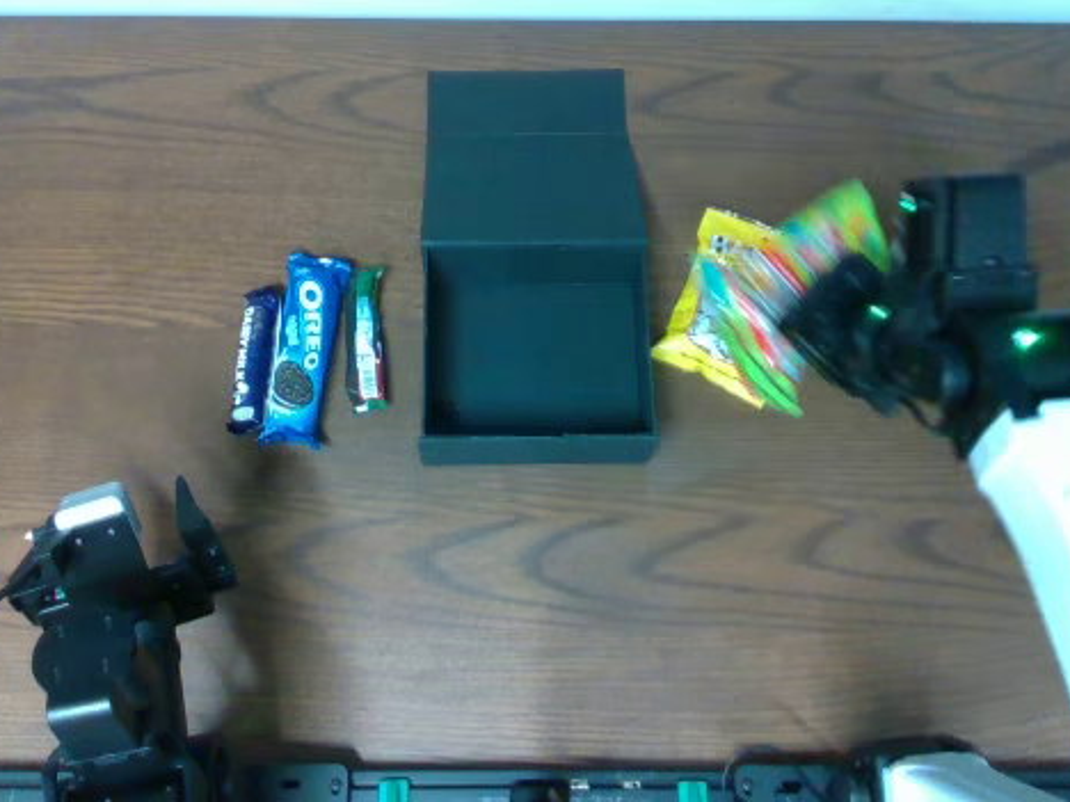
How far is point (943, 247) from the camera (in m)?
0.58
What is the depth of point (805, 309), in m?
0.67
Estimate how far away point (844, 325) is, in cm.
67.1
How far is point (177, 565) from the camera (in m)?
0.69
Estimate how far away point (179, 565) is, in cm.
69.4
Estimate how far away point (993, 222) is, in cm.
55.4
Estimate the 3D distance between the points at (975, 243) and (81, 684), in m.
0.54
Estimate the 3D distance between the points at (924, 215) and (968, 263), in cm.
4.1
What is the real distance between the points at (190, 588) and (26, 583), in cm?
10.4
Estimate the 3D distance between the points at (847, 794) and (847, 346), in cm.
30.5
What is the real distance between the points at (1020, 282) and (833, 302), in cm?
13.2
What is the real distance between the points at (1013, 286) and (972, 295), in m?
0.02
